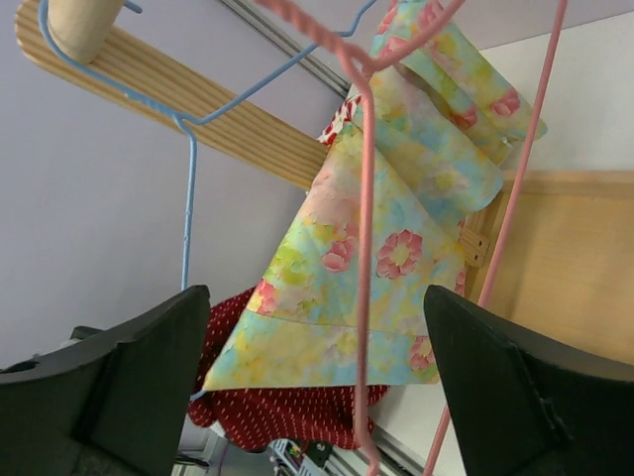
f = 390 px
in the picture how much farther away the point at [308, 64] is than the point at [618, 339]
53.4 centimeters
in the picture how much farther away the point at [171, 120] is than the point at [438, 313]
15.7 centimeters
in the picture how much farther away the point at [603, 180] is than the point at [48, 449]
39.4 centimeters
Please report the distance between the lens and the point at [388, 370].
39.2 centimeters
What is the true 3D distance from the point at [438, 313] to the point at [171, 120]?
24.8 centimeters
